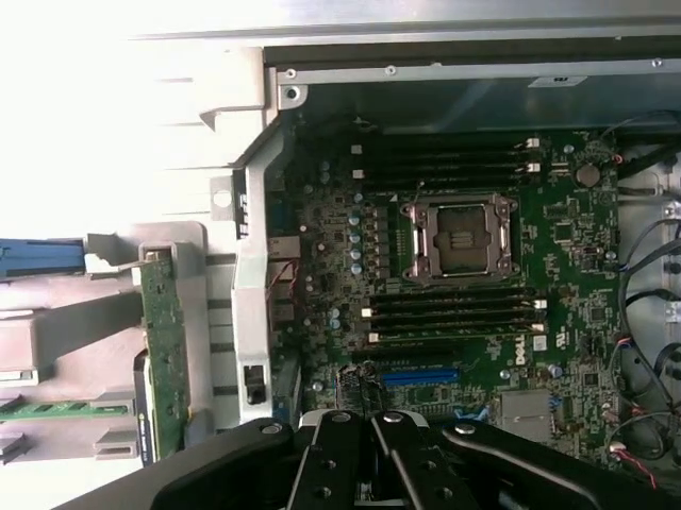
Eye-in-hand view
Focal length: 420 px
farther item, the point at (532, 51) vs the gpu at (162, 345): gpu at (162, 345)
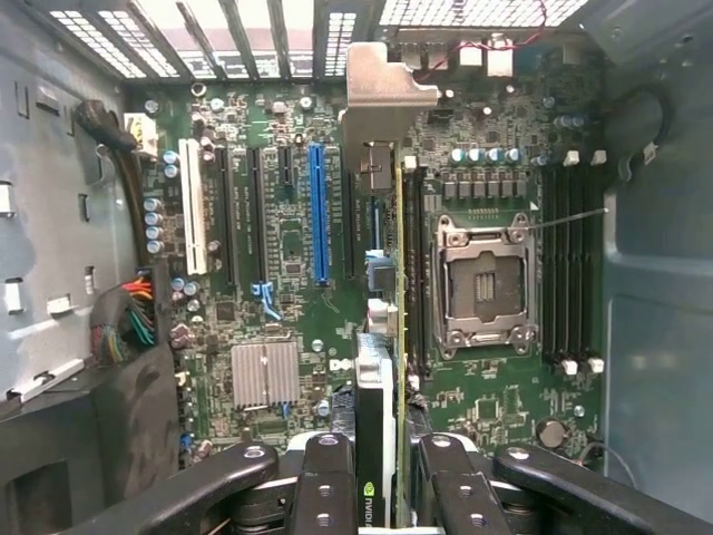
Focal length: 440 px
farther item, the point at (540, 411) vs the gpu at (374, 368): point at (540, 411)
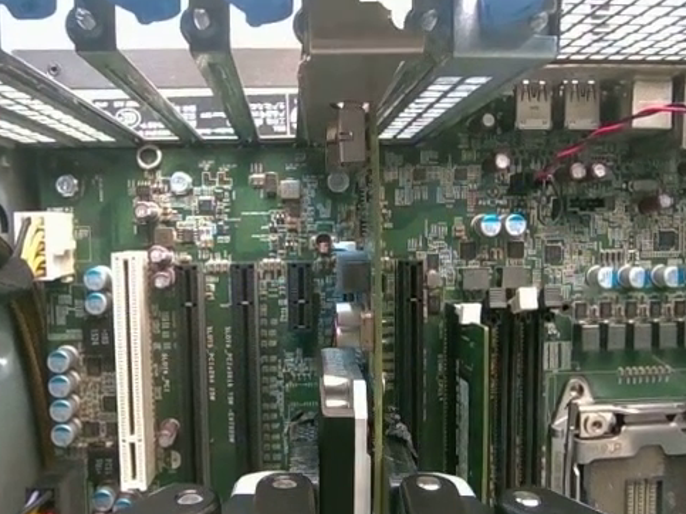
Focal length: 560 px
farther item, the point at (218, 63) vs the processor socket at (641, 445): processor socket at (641, 445)
